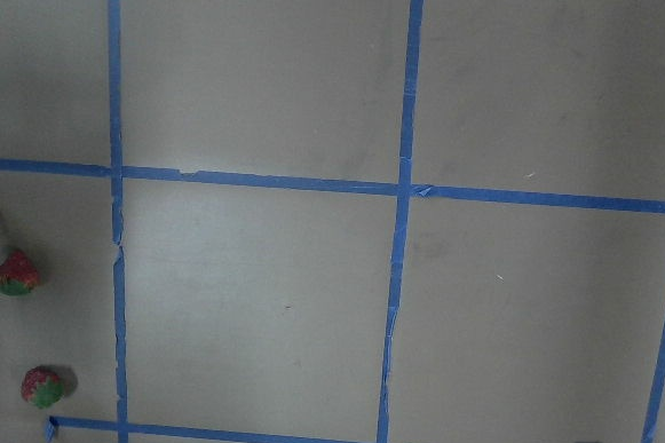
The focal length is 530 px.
[INFO] width across the strawberry @ 41,388: 1.4 inches
[INFO] the strawberry @ 41,388 camera range: 18.5 inches
